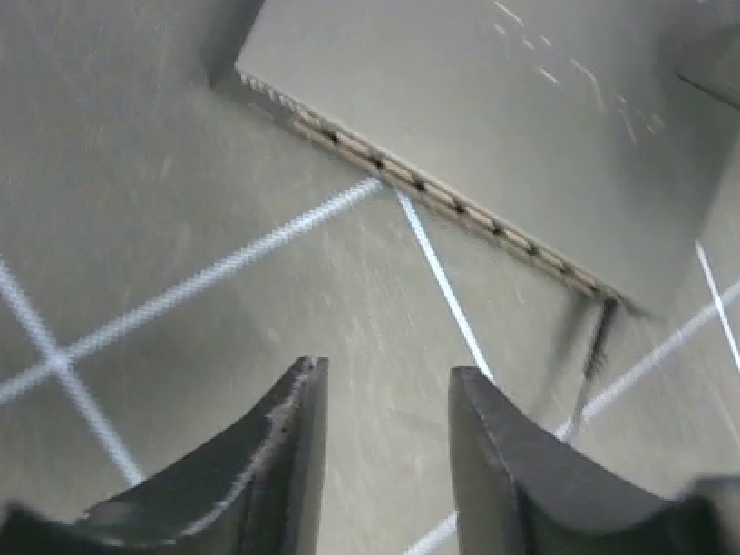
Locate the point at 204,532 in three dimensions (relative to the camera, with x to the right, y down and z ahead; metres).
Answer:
(-0.014, 0.022, 0.062)

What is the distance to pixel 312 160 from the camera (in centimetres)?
20.3

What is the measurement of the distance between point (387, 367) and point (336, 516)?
0.153 ft

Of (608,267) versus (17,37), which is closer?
(17,37)

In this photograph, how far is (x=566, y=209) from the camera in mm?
208

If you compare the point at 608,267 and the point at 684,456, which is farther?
the point at 684,456

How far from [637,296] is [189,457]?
0.168 meters

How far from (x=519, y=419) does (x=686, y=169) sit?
15.5 cm

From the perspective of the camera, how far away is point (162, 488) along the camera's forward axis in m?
0.083

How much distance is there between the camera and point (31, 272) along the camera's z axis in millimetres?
176

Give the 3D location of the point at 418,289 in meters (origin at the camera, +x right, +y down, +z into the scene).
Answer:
(0.015, 0.004, 0.219)

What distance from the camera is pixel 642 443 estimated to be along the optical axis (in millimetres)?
260

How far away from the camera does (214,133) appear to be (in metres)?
0.192

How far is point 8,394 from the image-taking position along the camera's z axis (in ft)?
0.573

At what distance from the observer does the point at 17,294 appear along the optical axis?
0.573 feet

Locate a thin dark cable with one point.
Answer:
[597, 340]

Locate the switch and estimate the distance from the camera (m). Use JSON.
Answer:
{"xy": [492, 49], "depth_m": 0.195}

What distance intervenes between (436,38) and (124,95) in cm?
8.1

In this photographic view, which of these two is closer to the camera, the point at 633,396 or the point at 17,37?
the point at 17,37
